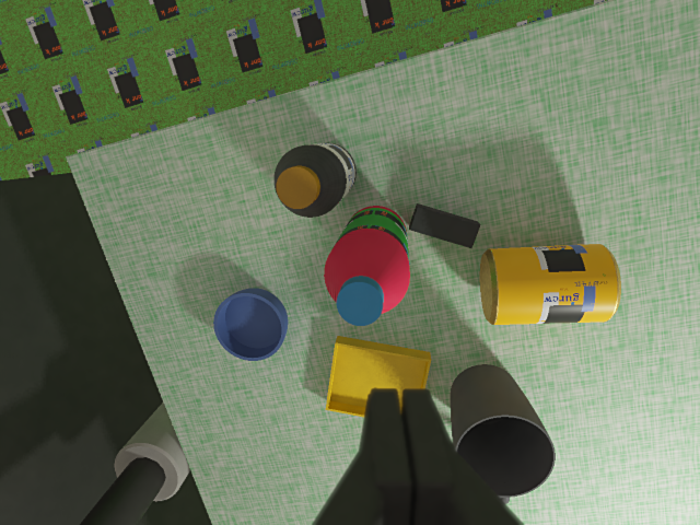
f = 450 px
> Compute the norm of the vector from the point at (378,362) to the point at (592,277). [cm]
24
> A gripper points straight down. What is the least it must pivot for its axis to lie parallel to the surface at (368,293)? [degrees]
90
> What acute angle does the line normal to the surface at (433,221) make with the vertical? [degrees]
0
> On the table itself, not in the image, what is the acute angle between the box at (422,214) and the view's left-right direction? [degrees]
16
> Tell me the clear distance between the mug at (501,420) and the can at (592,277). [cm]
6
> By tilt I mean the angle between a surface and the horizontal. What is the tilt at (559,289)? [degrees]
12
